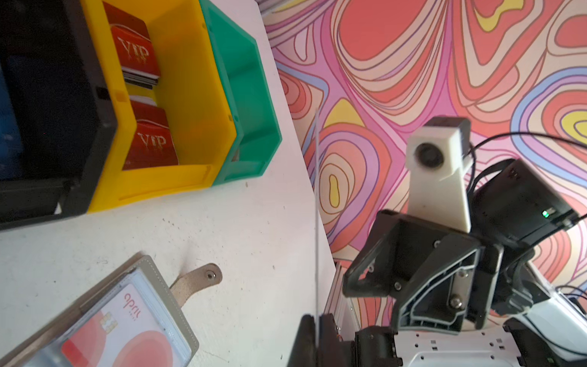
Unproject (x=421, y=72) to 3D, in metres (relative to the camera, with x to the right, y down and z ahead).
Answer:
(0.327, -0.263, 0.623)

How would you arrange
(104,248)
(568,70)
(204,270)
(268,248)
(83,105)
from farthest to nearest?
(568,70) → (268,248) → (204,270) → (104,248) → (83,105)

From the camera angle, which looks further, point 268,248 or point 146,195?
point 268,248

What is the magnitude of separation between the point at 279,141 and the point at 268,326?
255 mm

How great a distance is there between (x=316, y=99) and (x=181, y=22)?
0.498 m

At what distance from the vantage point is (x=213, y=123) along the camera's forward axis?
0.268 metres

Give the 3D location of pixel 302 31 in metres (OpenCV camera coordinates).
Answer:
(0.027, -0.391, 0.706)

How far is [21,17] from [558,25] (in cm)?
85.4

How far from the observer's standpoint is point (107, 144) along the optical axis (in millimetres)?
159

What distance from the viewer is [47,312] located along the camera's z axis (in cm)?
17.3

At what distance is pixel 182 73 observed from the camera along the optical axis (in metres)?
0.273

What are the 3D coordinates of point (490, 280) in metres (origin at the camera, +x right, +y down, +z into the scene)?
(0.146, 0.067, 0.177)

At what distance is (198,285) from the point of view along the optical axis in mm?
265

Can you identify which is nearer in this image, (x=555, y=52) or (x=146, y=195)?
(x=146, y=195)

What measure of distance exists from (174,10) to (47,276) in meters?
0.239

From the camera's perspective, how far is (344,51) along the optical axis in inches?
26.68

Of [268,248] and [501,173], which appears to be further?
[268,248]

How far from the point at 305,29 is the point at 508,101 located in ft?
1.774

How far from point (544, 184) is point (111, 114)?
32.2 cm

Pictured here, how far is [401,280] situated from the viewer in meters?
0.213

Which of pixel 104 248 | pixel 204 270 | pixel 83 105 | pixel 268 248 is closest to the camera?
pixel 83 105

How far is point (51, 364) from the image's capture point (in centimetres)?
16.2

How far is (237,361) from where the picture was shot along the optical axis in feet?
1.005
